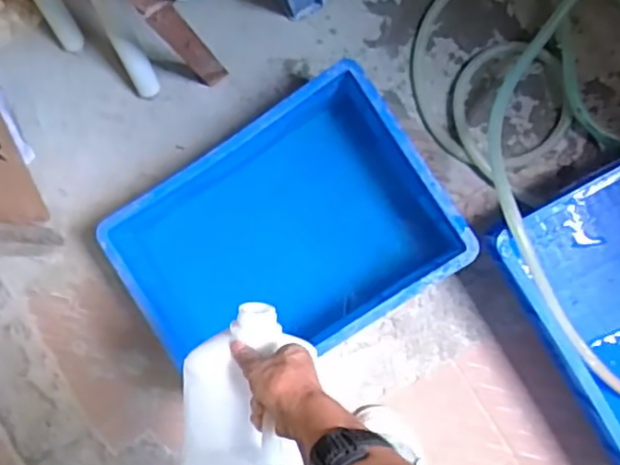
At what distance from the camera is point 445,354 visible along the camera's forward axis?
1141mm

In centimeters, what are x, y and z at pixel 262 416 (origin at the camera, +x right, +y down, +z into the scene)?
(-4.4, 16.8, 60.6)

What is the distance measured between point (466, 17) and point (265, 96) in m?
0.37

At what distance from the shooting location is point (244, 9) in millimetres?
1174

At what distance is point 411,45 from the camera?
1.14 m

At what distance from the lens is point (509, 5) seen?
112.1cm

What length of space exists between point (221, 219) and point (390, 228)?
287mm

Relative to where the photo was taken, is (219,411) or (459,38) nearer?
(219,411)

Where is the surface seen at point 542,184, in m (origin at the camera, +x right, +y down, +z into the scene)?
(0.389, -0.080, 1.126)

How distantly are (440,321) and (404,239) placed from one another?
163 millimetres

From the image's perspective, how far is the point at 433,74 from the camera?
1.14m

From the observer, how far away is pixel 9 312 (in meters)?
1.21

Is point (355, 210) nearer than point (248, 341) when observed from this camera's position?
No

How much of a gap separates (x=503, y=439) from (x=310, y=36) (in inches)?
30.04

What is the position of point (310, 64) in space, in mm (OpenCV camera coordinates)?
(1, -296, 1167)

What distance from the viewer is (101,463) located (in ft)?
3.87

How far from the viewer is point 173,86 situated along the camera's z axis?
1.19 m

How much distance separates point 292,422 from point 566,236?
745mm

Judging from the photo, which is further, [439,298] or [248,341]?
[439,298]

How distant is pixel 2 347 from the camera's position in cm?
121.1

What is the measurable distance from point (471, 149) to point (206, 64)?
1.522 ft
